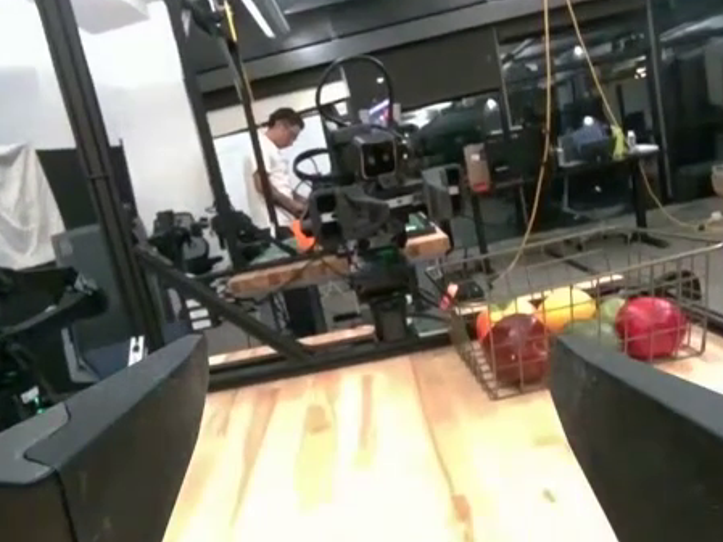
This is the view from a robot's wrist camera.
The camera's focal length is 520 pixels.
Compute the depth of pixel column 123, row 98 in camera coordinates. [feet] Leave out the unit.
12.0
how far away is pixel column 569, row 92 from the camera in this shot
[feet] Leave out the unit.
14.4
depth of pixel column 369, row 375
[feet] Leave out the unit.
2.4
Could you work out the distance between pixel column 369, row 375 and pixel column 12, row 174, in feet? Leave out the unit.
11.6
What is the direct line distance between pixel column 569, row 92 and pixel column 140, row 123, in feet? Leave out the unit.
11.1
Is pixel column 688, row 158 further back in the scene than pixel column 140, row 123?
yes
